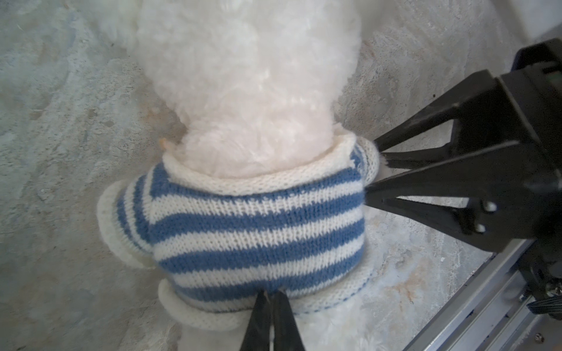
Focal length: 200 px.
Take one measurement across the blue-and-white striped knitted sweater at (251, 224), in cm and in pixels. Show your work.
Real size ~ 13.2 cm
Edges: (109, 245), (362, 208)
Size in pixels = sqrt((362 - 109)**2 + (245 - 208)**2) = 256 px
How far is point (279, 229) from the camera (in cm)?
8.3
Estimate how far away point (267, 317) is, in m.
0.074
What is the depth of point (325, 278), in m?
0.089
